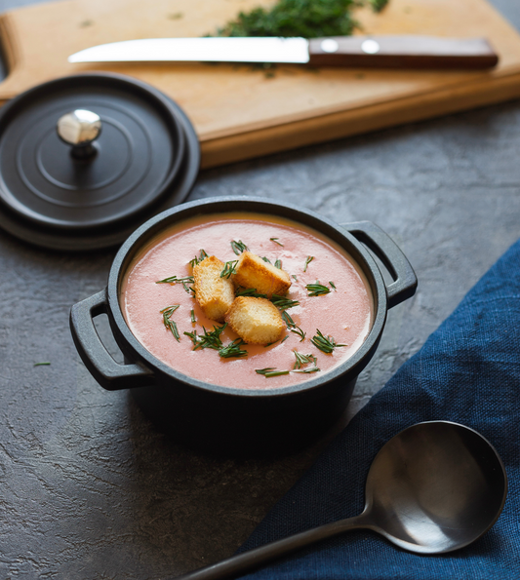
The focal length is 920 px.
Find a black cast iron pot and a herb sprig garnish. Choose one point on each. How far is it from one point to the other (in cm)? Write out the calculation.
Black cast iron pot: pixel (237, 405), depth: about 34.9 cm
Herb sprig garnish: pixel (208, 338), depth: about 37.1 cm
Difference in the image plane: about 2.7 cm
Depth difference = 37.1 - 34.9 = 2.2 cm
Distance = sqrt(difference in the image plane^2 + depth difference^2) = sqrt(2.7^2 + 2.2^2) = 3.5 cm
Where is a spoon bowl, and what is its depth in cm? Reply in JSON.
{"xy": [435, 487], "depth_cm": 37.1}
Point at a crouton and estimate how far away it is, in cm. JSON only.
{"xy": [213, 289], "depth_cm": 37.7}
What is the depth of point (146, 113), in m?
0.513
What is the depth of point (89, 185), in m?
0.481
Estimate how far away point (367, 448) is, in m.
0.389
